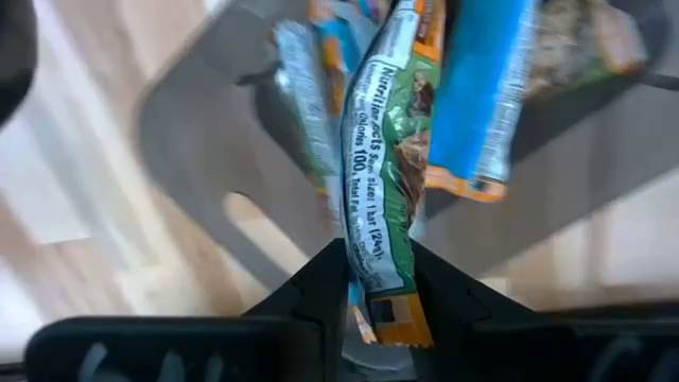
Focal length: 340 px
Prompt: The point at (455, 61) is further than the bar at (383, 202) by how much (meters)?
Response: 0.057

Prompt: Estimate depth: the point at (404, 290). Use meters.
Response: 0.079

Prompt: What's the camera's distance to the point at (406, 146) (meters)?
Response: 0.080

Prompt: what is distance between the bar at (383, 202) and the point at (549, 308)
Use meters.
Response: 0.205

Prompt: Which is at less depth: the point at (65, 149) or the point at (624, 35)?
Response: point at (624, 35)

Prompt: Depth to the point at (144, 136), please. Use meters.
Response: 0.198

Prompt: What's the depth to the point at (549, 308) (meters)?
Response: 0.223

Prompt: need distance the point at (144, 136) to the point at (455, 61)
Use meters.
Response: 0.172

